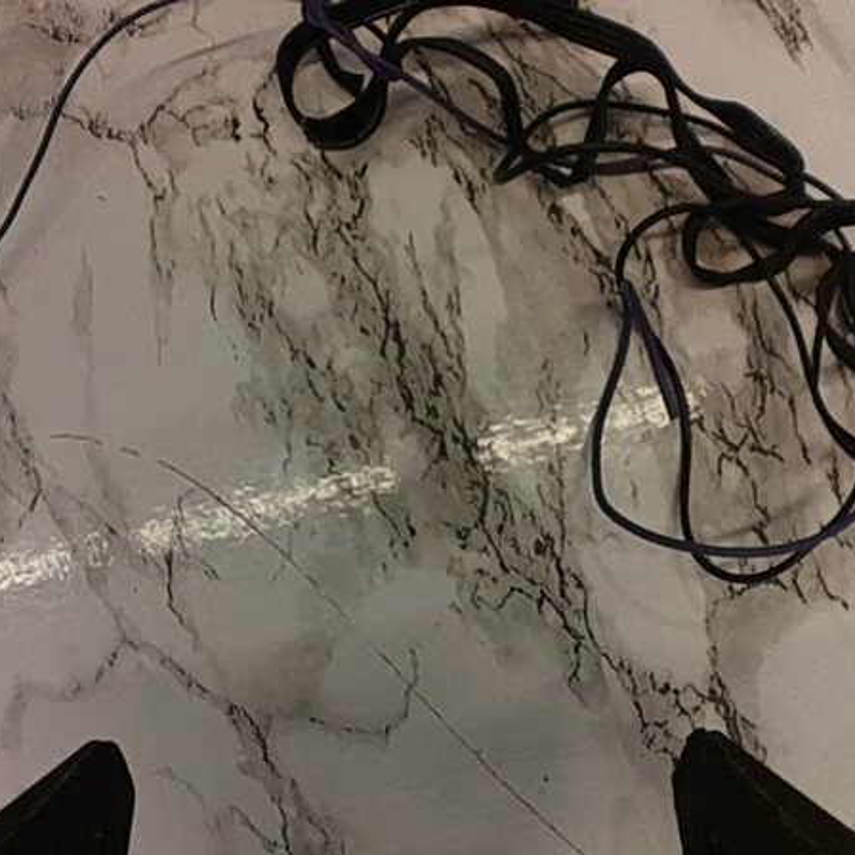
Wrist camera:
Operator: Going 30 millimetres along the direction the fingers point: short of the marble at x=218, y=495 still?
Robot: Yes.
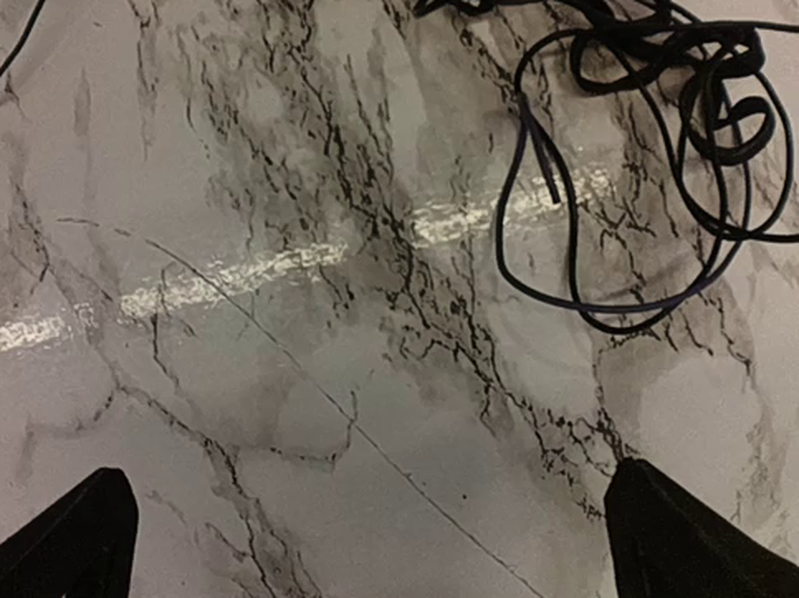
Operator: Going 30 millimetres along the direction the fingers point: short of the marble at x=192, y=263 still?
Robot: Yes.
